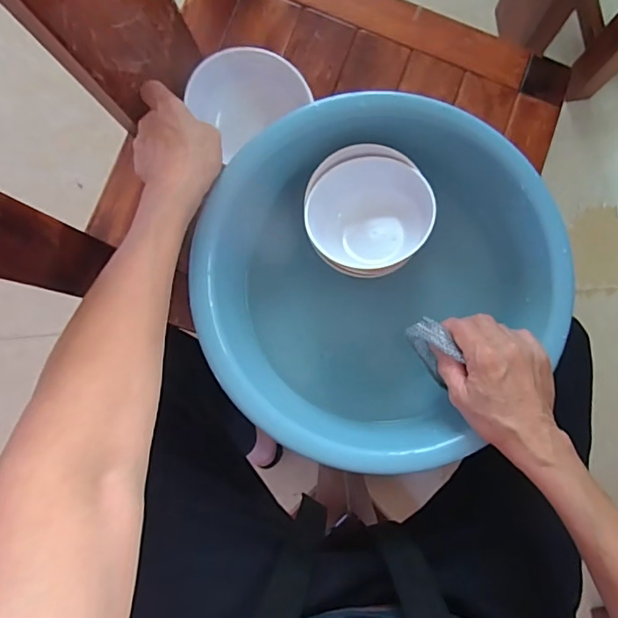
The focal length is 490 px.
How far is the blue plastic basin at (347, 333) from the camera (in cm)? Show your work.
Endpoints: (190, 282), (574, 282)
Actual size ≈ 36.4 cm
Apparent size = 574 − 190 = 384 px
Distance from the camera = focal length × actual size ÷ apparent size = 490 × 36.4 ÷ 384 = 46.4 cm
